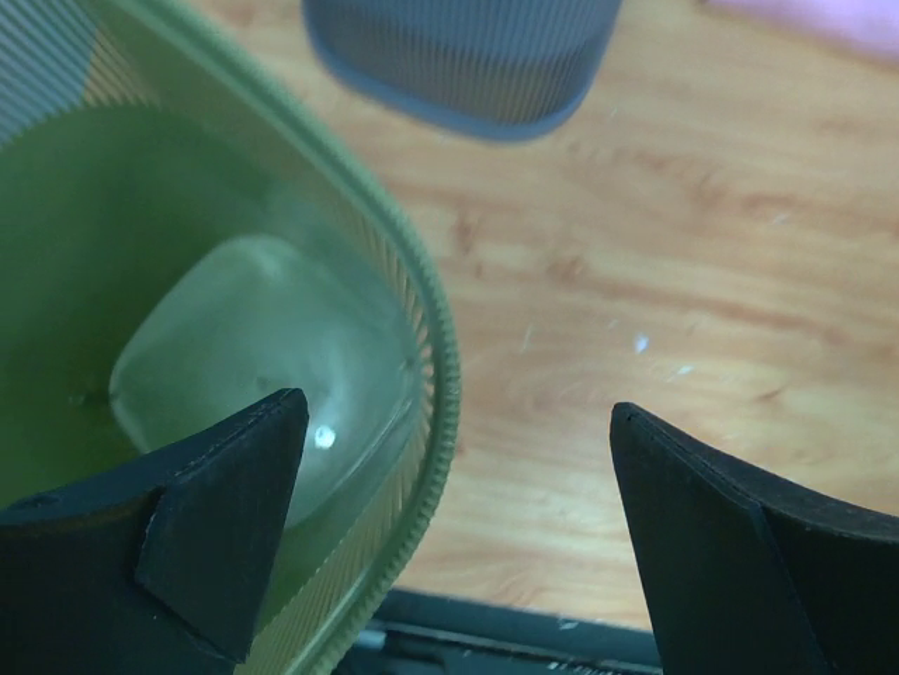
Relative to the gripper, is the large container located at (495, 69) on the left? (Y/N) N
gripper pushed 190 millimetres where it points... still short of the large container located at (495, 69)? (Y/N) Y
